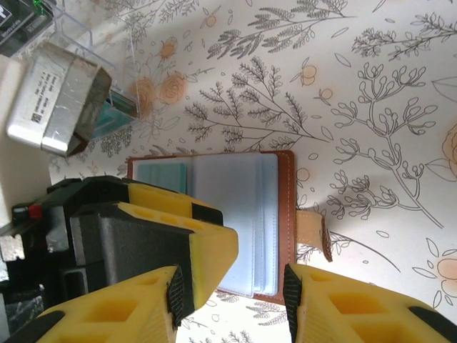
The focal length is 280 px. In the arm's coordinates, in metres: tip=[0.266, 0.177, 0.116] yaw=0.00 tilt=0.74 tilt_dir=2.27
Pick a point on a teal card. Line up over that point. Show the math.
Teal card: pixel (161, 174)
Where the gripper would land: (312, 238)
Error right in the picture ≈ -0.121 m
Error up in the picture ≈ 0.048 m
Picture right, in the arm's axes = (cos(yaw), sin(yaw)) = (cos(0.00), sin(0.00)) = (1.000, 0.000)
Picture up, in the arm's axes = (-sin(yaw), cos(yaw)) = (0.000, 1.000)
Move = error right * picture right + error up * picture up = -0.121 * (1.000, 0.000) + 0.048 * (0.000, 1.000) = (-0.121, 0.048) m
New position = tip + move = (0.266, 0.177) + (-0.121, 0.048) = (0.145, 0.225) m
Distance to move = sqrt((-0.121)^2 + 0.048^2) = 0.130 m
Lined up before the move (within 0.02 m)? 0.130 >= 0.02, so no
